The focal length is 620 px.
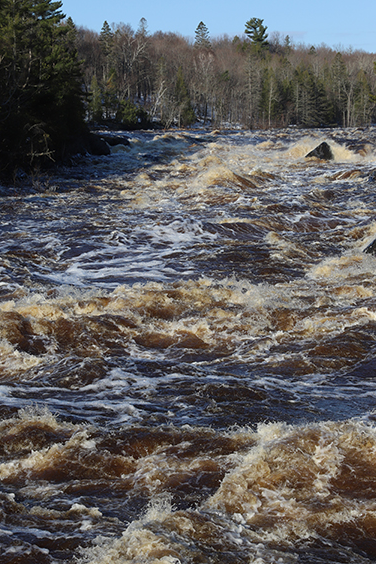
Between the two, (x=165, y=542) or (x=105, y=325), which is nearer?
(x=165, y=542)

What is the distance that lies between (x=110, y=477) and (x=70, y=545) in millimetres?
1023

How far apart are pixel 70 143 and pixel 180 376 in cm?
2759

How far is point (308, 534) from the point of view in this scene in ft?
14.6

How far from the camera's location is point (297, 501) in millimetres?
4846

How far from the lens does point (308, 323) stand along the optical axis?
907 centimetres

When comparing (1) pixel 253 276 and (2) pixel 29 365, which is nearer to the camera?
(2) pixel 29 365

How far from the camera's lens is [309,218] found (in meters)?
18.1

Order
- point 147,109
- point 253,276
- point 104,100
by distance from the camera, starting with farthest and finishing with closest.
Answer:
1. point 147,109
2. point 104,100
3. point 253,276

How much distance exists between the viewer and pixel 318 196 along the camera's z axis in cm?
2221

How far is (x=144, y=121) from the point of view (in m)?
61.1

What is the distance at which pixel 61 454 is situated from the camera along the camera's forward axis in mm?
5543

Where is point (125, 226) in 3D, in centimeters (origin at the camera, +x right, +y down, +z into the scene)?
(-179, -158, 1773)

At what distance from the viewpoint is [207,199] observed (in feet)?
71.4

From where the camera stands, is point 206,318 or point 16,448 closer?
point 16,448

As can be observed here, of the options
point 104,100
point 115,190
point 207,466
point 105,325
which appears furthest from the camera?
point 104,100

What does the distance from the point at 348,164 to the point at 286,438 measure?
28.6 meters

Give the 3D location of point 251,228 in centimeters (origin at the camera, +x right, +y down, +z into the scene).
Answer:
(171, -144, 1675)

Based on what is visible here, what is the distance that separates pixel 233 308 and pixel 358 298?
2.17 m

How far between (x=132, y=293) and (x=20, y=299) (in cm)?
183

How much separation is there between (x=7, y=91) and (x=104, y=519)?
75.9 ft

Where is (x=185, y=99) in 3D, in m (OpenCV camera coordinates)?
(-0.29, -20.74, 70.96)

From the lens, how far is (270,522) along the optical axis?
458cm
